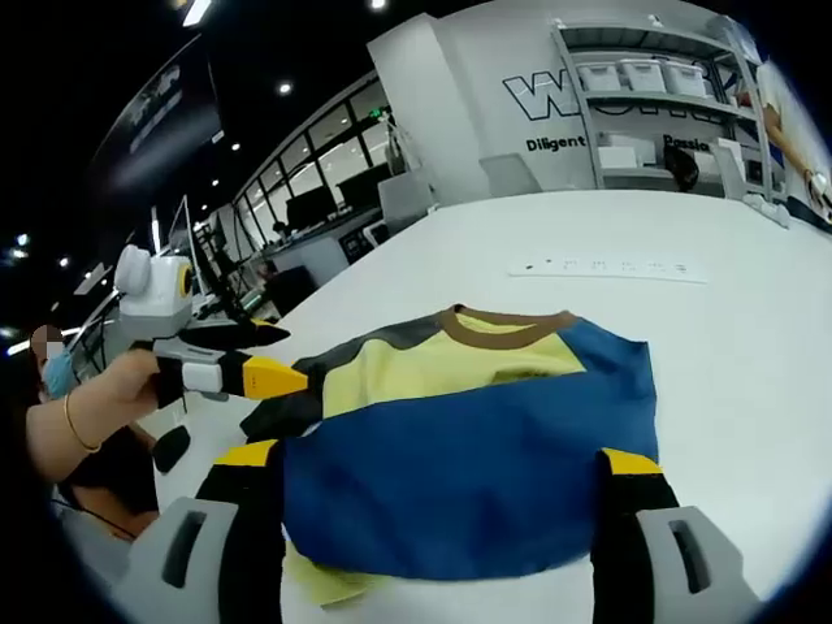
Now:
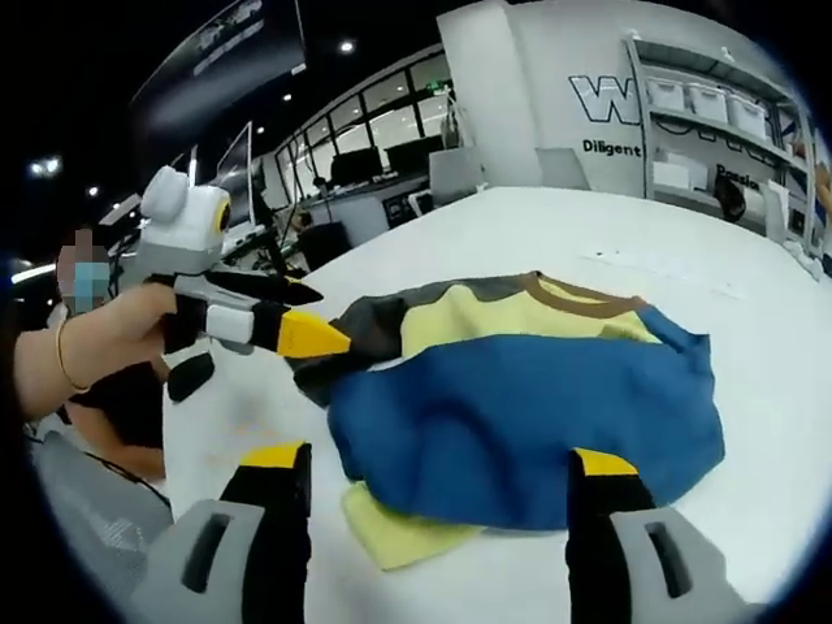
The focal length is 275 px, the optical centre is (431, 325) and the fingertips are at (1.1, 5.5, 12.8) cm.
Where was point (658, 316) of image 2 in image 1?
[588, 330]
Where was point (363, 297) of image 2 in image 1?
[300, 359]
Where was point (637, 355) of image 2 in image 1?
[539, 397]
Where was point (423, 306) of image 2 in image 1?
[340, 367]
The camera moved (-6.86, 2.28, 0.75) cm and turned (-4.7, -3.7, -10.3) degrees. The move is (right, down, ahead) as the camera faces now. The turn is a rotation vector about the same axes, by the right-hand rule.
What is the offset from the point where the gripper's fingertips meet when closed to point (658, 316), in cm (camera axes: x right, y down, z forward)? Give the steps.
Same point in image 1: (588, 330)
Lens distortion: too large to triangulate
Estimated depth ~ 20.3 cm
Right of the camera ~ 22.5 cm
Down from the camera ~ -0.9 cm
From the fingertips = (right, down, depth) - fingertips = (22.5, -0.9, 20.3) - (1.1, 5.5, 12.8) = (21.4, -6.4, 7.5) cm
Between the fingers? no
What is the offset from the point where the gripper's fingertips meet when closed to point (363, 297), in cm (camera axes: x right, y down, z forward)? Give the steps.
Same point in image 1: (300, 359)
Lens distortion: too large to triangulate
Estimated depth ~ 34.7 cm
Right of the camera ~ -8.8 cm
Down from the camera ~ -3.7 cm
From the fingertips = (right, down, depth) - fingertips = (-8.8, -3.7, 34.7) - (1.1, 5.5, 12.8) = (-9.9, -9.2, 21.9) cm
Between the fingers? no
